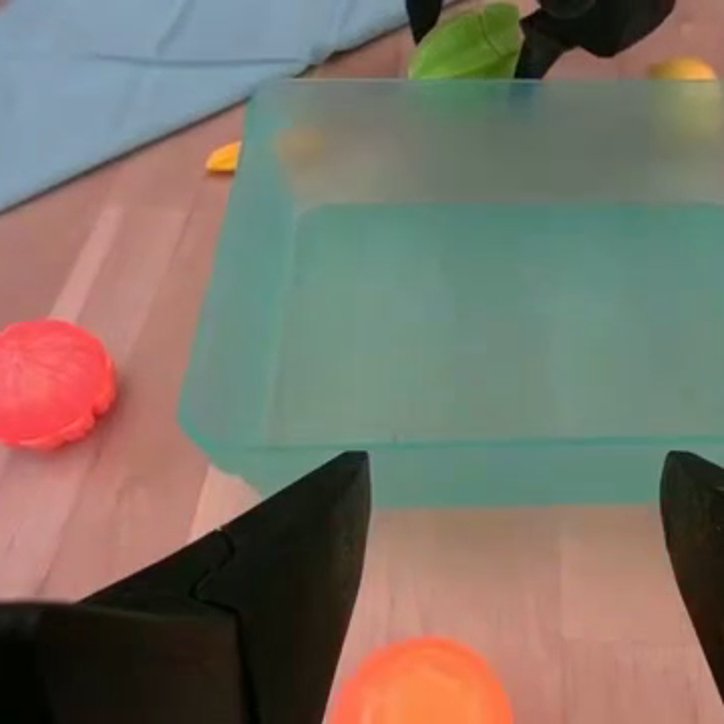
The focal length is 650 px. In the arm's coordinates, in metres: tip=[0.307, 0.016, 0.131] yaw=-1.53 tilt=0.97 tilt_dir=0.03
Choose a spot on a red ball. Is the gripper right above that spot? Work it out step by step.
Red ball: pixel (41, 369)
Where the gripper would land: (484, 661)
Offset right in the picture ~ -0.166 m
Offset up in the picture ~ 0.093 m
Picture right, in the arm's axes = (cos(yaw), sin(yaw)) = (cos(-1.53), sin(-1.53)) = (0.041, -0.999)
Picture up, in the arm's axes = (-sin(yaw), cos(yaw)) = (0.999, 0.041)
Move = offset right * picture right + offset up * picture up = -0.166 * (0.041, -0.999) + 0.093 * (0.999, 0.041) = (0.086, 0.170) m
New position = tip + move = (0.307, 0.016) + (0.086, 0.170) = (0.393, 0.186) m
Length of the move = sqrt(0.086**2 + 0.170**2) = 0.191 m
Lined up (within 0.02 m)? 0.191 >= 0.02, so no
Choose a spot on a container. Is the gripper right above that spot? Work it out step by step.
Container: pixel (560, 278)
Where the gripper would land: (484, 661)
Offset right in the picture ~ 0.040 m
Offset up in the picture ~ 0.172 m
Picture right, in the arm's axes = (cos(yaw), sin(yaw)) = (cos(-1.53), sin(-1.53)) = (0.041, -0.999)
Picture up, in the arm's axes = (-sin(yaw), cos(yaw)) = (0.999, 0.041)
Move = offset right * picture right + offset up * picture up = 0.040 * (0.041, -0.999) + 0.172 * (0.999, 0.041) = (0.173, -0.033) m
New position = tip + move = (0.307, 0.016) + (0.173, -0.033) = (0.480, -0.017) m
Length of the move = sqrt(0.173**2 + (-0.033)**2) = 0.176 m
Lined up (within 0.02 m)? 0.176 >= 0.02, so no
